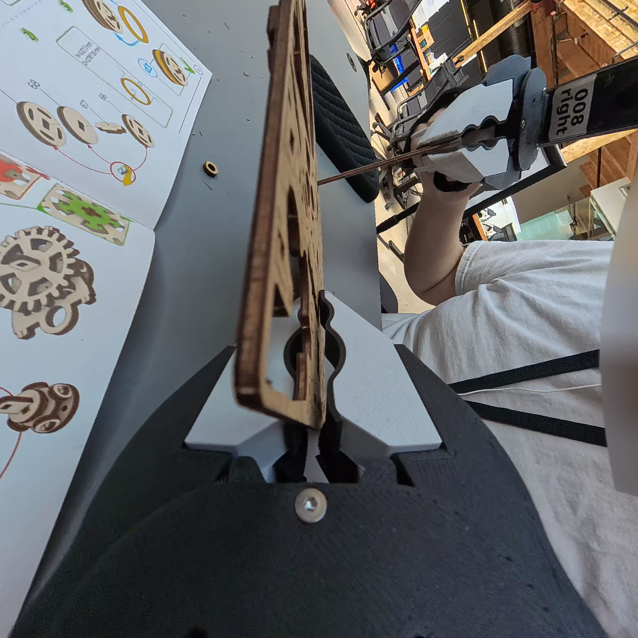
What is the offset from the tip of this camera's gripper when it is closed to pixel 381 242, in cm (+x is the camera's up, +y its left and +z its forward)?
(71.9, -59.8, 240.0)

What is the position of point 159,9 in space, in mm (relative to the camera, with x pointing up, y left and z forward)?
(204, 106, 177)

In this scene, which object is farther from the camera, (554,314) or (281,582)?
(554,314)

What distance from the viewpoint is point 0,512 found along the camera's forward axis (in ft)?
0.239

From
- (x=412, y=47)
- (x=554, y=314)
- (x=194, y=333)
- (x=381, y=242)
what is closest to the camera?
(x=194, y=333)

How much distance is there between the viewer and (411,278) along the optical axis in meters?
0.470

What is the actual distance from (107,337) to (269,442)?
0.072 metres

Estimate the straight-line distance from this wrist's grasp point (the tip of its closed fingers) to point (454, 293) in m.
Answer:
0.359

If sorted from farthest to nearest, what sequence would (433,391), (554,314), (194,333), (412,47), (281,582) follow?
1. (412,47)
2. (554,314)
3. (194,333)
4. (433,391)
5. (281,582)

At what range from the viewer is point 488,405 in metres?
0.268

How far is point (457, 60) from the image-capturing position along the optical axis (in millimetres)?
4744

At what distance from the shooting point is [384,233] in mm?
2736

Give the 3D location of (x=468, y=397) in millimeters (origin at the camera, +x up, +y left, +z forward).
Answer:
(-84, -159, 285)

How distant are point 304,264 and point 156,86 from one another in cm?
16.8

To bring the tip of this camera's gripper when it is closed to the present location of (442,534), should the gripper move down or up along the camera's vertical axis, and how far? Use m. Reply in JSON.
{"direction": "down", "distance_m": 0.052}

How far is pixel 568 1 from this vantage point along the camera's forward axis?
14.327ft

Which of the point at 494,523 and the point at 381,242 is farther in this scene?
the point at 381,242

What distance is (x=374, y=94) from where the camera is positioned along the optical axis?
12.424 ft

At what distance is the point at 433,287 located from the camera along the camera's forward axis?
1.515ft

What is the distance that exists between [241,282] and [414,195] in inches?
151.19

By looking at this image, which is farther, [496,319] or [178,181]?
[496,319]

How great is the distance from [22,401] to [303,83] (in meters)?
0.126

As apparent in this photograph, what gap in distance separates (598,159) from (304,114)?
7.587 metres

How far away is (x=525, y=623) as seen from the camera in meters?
0.038

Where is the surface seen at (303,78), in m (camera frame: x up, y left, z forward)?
(0.075, 0.005, 0.084)

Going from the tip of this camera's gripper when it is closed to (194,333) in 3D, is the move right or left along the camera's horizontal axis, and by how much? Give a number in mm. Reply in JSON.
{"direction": "left", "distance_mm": 63}

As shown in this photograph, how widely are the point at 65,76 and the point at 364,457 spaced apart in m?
0.197
